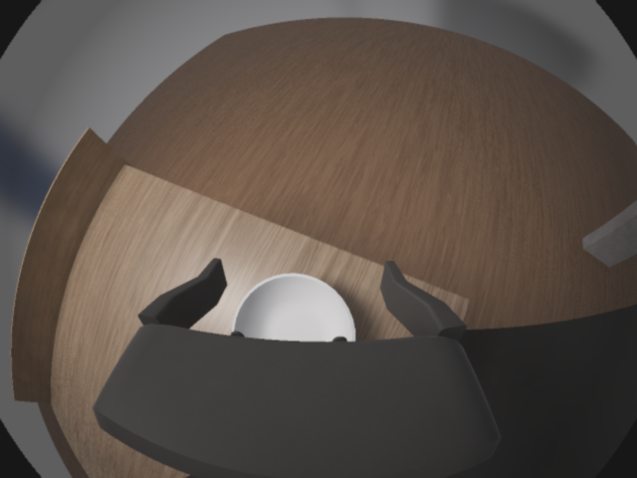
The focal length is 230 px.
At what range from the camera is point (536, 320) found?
0.720 meters

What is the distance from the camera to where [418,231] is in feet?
3.364

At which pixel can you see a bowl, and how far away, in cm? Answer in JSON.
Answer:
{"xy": [294, 311], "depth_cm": 24.6}

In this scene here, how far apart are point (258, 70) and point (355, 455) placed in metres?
2.866

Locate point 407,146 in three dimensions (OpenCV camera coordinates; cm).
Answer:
(53.9, -55.7, 122.6)

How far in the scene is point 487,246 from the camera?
36.37 inches

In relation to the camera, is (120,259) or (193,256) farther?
(120,259)

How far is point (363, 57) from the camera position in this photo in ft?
5.800

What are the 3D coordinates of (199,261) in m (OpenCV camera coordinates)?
(-0.173, 0.033, 0.299)

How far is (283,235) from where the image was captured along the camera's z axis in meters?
0.289

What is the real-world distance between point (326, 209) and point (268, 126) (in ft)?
2.859

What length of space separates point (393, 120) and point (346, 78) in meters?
0.723

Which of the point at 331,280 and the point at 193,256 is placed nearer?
the point at 331,280

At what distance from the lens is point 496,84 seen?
4.542 feet

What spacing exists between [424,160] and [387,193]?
1.109ft

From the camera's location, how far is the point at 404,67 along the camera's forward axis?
160.3cm

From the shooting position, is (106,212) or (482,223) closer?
(106,212)

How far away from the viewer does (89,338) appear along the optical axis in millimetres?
289
